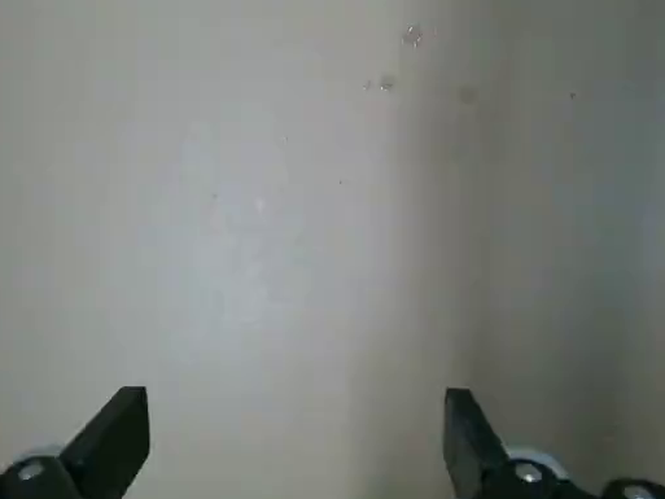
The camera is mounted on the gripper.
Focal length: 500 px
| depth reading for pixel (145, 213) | 56.2 cm |
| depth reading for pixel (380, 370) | 59.9 cm |
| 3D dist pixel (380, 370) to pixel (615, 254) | 29.3 cm |
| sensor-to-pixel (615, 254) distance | 55.7 cm |
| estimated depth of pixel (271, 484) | 64.1 cm |
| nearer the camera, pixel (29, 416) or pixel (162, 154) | pixel (162, 154) |
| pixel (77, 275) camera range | 58.2 cm |
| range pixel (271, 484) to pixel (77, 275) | 35.1 cm |
